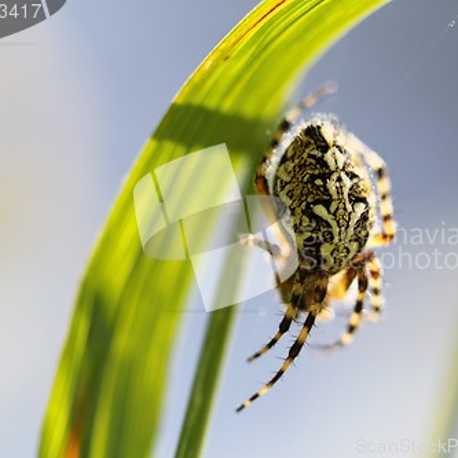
Prompt: From the camera, how far is the spider at <325, 220> (m)?
Response: Approximately 0.089m

Prompt: Find the distance between the surface at <145, 319> and the camera. [m]
Response: Approximately 0.071m

Prompt: Along the viewing direction, how far away is the surface at <238, 65> (m)?
Response: Approximately 0.069m

Prompt: What is the distance between the camera and the surface at <297, 43> (m)?
Response: Approximately 0.071m

Prompt: Camera-to-surface at <143, 290> range (m)?
Response: Approximately 0.071m

